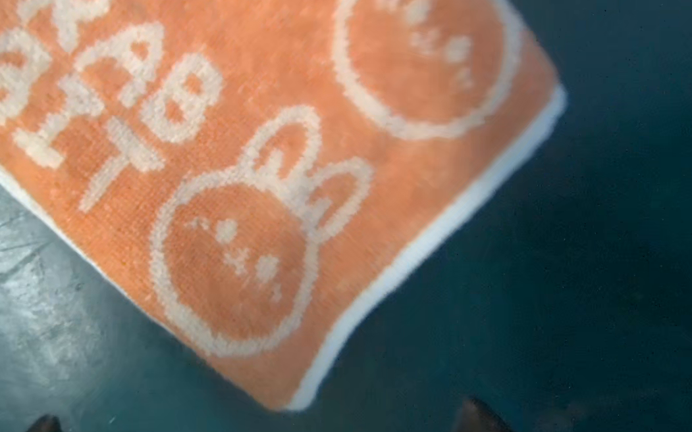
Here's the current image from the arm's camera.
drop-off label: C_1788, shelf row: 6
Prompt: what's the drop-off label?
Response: C_1788

Prompt: Tell me the distance from the viewpoint to the orange towel at (154, 58). (in mm)
Response: 110 mm

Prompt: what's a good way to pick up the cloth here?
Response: pinch it at a corner or along an edge and lift slowly, since it's soft and will droop.

Prompt: The orange towel at (154, 58) and the spot at (238, 246): distance? (in mm)
Response: 55 mm

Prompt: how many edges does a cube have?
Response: 12 edges

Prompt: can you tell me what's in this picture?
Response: an orange towel with white edging, cartoon bunny faces and white lettering lies on a dark greenish surface.

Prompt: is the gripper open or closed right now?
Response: looks open

Prompt: Estimate depth: the spot at (203, 137). (in mm)
Response: 118 mm

